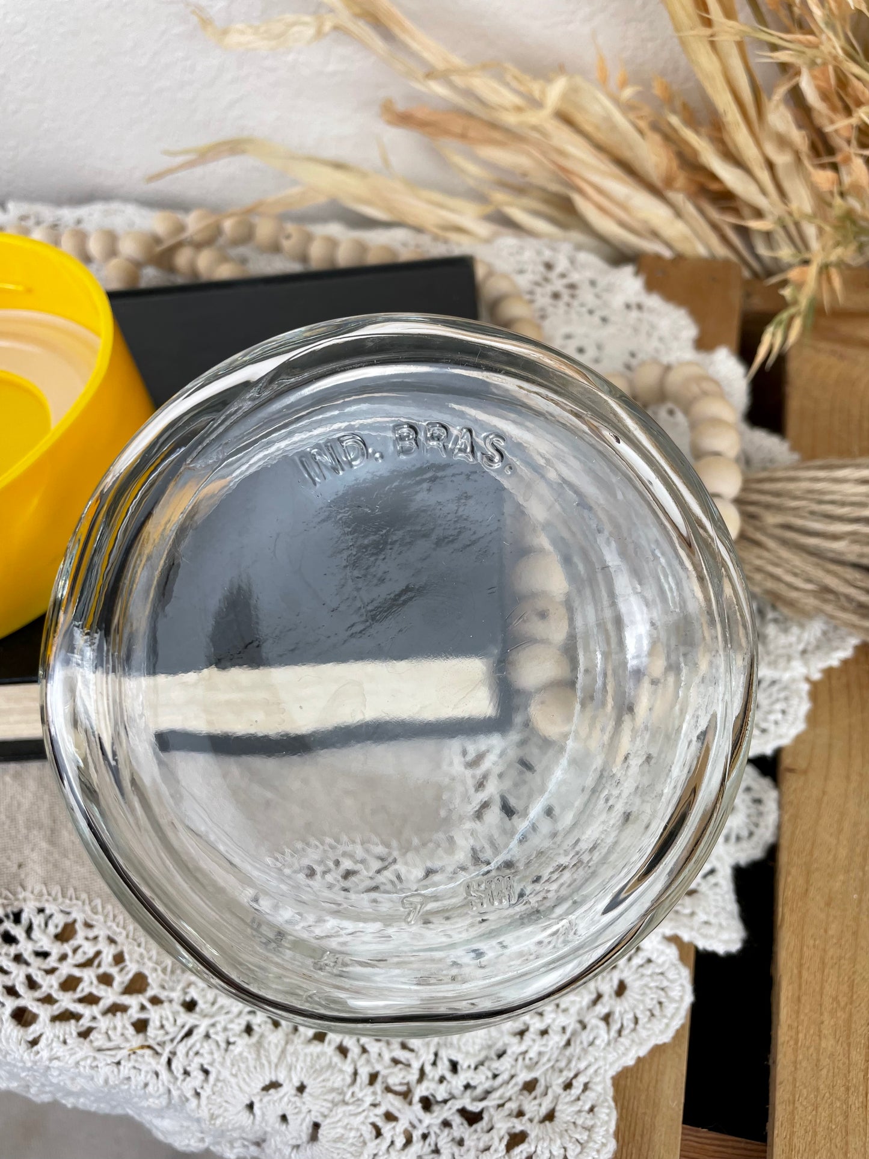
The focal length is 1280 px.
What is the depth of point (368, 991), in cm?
17.3
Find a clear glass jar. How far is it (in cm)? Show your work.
Pixel: (401, 675)
Opposite edges: (291, 1016), (505, 333)
Apparent size = √((505 - 291)² + (1016 - 333)²) = 716 px
Physical size ≈ 10.0 cm
Distance = focal length · physical size / apparent size = 1280 · 10.0 / 716 = 17.9 cm
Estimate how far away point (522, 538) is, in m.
0.18
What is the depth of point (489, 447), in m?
0.18
